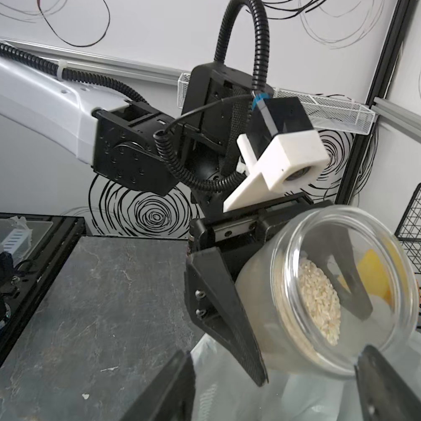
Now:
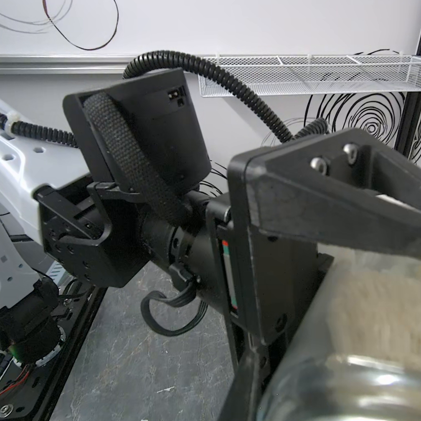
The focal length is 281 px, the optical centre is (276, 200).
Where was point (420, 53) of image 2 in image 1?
[368, 103]
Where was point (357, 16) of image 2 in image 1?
[320, 64]
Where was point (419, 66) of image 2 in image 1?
[365, 114]
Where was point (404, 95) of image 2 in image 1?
[353, 135]
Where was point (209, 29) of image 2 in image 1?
[192, 49]
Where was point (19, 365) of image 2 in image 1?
out of view
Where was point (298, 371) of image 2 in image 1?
moved
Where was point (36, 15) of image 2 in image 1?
[28, 6]
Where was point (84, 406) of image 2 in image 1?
[25, 379]
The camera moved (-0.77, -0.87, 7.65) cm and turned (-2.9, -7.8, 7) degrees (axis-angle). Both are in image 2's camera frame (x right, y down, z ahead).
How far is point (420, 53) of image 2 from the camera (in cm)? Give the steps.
In image 1: (368, 103)
Lens distortion: small, but non-square pixels can throw off triangulation
Depth ≈ 61.0 cm
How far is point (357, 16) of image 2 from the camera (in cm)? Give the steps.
In image 1: (320, 64)
Lens distortion: small, but non-square pixels can throw off triangulation
Depth ≈ 56.9 cm
